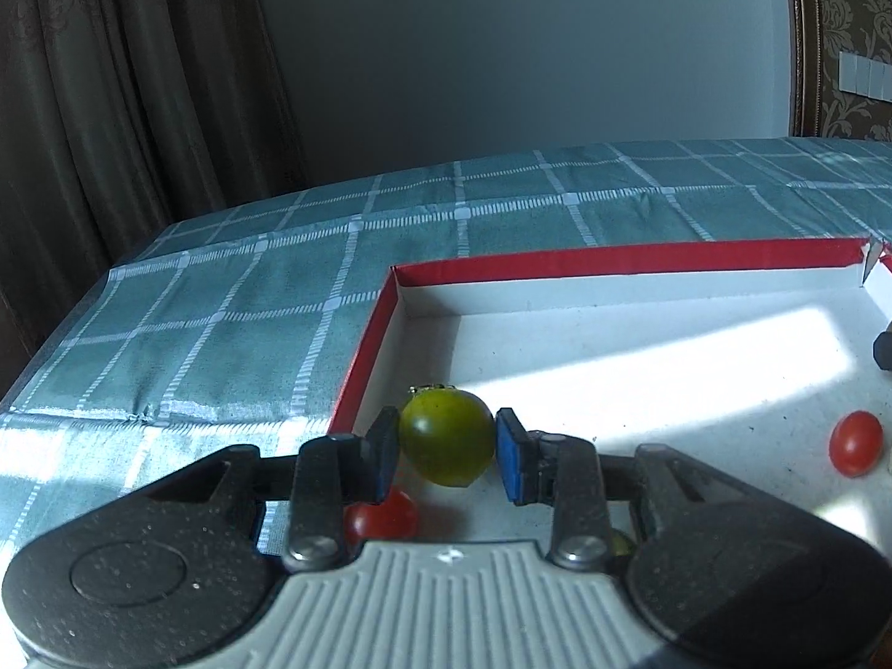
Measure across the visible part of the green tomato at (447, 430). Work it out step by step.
Physical span ~ 3.3 cm
Opposite edges: (447, 385), (447, 487)
Span in the image = 487 - 385 = 102 px
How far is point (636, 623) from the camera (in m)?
0.044
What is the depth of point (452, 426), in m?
0.136
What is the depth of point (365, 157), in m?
1.136
